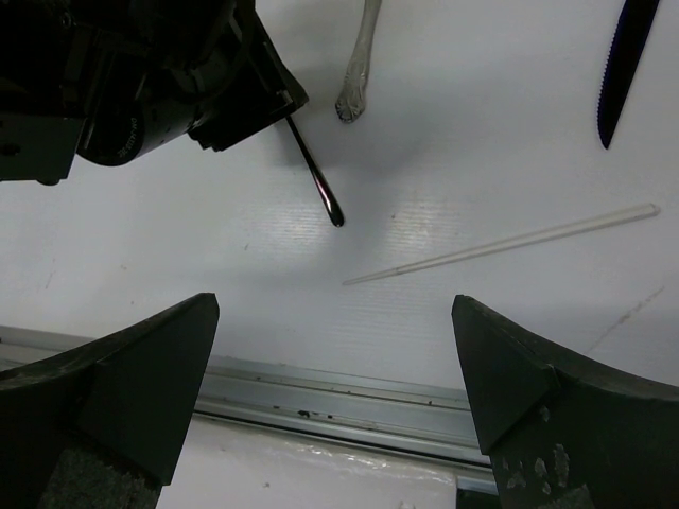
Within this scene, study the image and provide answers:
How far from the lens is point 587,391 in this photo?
0.066 m

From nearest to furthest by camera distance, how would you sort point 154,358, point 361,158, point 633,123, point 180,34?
point 154,358 → point 180,34 → point 633,123 → point 361,158

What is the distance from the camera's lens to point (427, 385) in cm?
33.4

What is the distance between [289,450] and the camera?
1.229 ft

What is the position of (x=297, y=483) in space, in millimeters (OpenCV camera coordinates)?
(-46, 207, 369)

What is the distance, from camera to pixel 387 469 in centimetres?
34.2

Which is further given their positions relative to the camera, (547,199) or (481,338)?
(547,199)

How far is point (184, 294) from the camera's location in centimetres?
42.6

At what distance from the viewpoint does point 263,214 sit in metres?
0.390

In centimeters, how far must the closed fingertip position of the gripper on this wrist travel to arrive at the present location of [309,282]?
22.5

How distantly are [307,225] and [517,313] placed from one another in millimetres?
188

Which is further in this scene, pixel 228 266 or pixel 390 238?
pixel 228 266

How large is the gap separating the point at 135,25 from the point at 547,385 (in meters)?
0.192

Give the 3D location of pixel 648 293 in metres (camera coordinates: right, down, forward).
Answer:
(0.202, 0.028, 0.277)

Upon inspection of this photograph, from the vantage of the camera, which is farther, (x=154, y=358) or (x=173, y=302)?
(x=173, y=302)

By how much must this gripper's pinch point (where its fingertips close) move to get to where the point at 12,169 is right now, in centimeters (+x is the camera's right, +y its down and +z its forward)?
(-12.7, -5.2, 1.3)

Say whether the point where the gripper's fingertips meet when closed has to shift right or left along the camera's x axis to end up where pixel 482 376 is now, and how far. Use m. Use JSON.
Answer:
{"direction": "right", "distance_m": 0.043}

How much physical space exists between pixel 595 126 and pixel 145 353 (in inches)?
12.32

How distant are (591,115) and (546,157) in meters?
0.040

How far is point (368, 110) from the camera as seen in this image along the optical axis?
13.87 inches

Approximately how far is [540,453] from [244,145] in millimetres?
374

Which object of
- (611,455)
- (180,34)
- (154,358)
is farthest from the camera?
(180,34)

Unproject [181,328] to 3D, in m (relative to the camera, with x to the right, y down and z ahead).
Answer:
(-0.048, 0.022, 0.120)

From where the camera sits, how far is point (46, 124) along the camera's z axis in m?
0.157

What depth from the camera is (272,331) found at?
386mm

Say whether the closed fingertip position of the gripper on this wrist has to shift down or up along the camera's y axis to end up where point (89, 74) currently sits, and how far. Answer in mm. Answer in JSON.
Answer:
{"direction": "up", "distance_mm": 91}

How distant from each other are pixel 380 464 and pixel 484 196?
23.5cm
